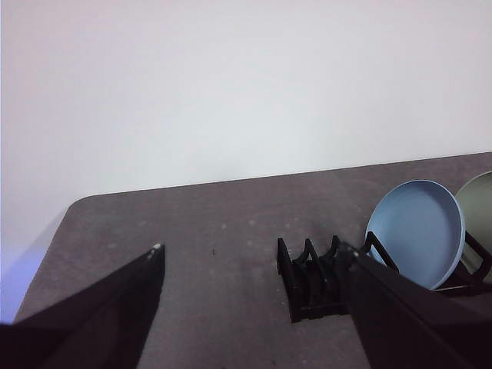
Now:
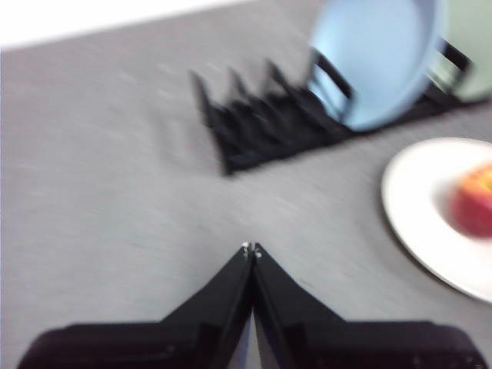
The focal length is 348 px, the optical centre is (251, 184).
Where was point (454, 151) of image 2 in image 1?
hidden
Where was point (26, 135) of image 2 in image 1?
hidden
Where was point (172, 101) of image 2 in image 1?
[256, 250]
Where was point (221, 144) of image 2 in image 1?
[292, 293]
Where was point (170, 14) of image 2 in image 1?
[258, 179]
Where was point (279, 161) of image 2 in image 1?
[337, 316]
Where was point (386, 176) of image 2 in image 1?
hidden
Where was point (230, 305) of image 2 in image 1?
on the gripper
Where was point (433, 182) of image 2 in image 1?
hidden
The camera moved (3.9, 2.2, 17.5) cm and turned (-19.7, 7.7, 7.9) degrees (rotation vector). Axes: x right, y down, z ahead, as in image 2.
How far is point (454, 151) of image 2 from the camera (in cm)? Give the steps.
In image 1: hidden, so can't triangulate
Estimated depth ≈ 43.6 cm
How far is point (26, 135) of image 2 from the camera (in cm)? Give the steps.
In image 1: hidden, so can't triangulate
Estimated depth ≈ 52.8 cm
